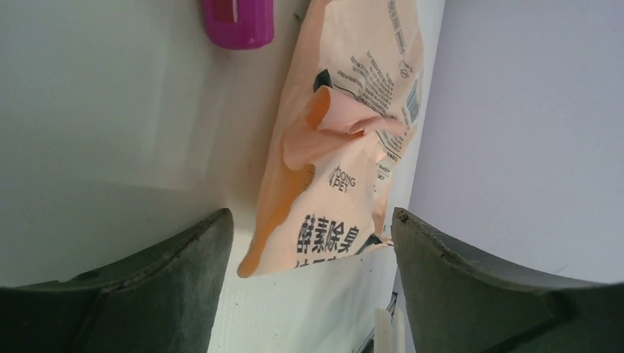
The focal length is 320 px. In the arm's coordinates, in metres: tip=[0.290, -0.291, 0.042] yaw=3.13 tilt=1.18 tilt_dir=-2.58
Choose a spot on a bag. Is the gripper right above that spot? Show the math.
Bag: at (371, 69)
Where the gripper would land: (297, 212)
Offset right in the picture ~ 0.091 m
Offset up in the picture ~ 0.062 m
Picture right, in the arm's axes = (cos(yaw), sin(yaw)) = (cos(3.13), sin(3.13)) = (-1.000, 0.012)
Picture up, in the arm's axes = (-sin(yaw), cos(yaw)) = (-0.012, -1.000)
Move = offset right * picture right + offset up * picture up = 0.091 * (-1.000, 0.012) + 0.062 * (-0.012, -1.000) = (-0.092, -0.061) m
New position = tip + move = (0.290, -0.291) + (-0.092, -0.061) = (0.198, -0.352) m
Length of the move = sqrt((-0.092)**2 + (-0.061)**2) = 0.110 m
Lined up (within 0.02 m)? 0.110 >= 0.02, so no
